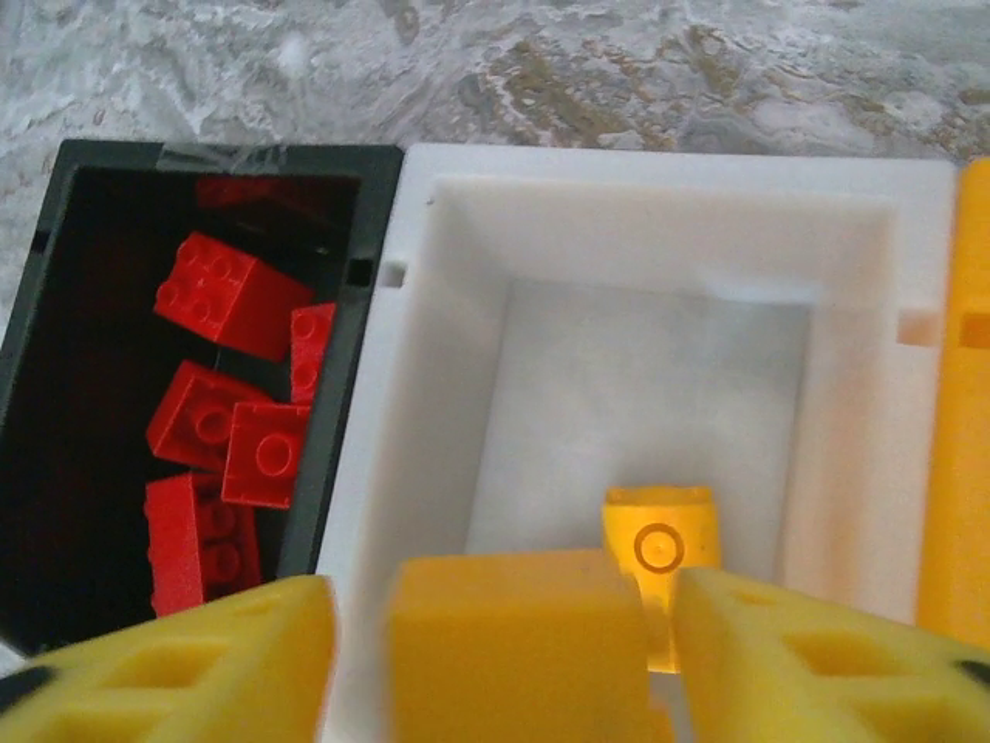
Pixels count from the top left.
### Looking through the camera, how would the orange-yellow bin at 953,465 have to move, left/right, up/down and forward/back, to end up at the white bin at 667,163? Answer in centimetres. Round it.
left by 4, then up by 6, then forward by 3

### gripper left of the orange-yellow brick at 661,544? Return a boolean.
True

### In image coordinates, must the orange-yellow brick at 661,544 move up or down to reach the white bin at 667,163?
up

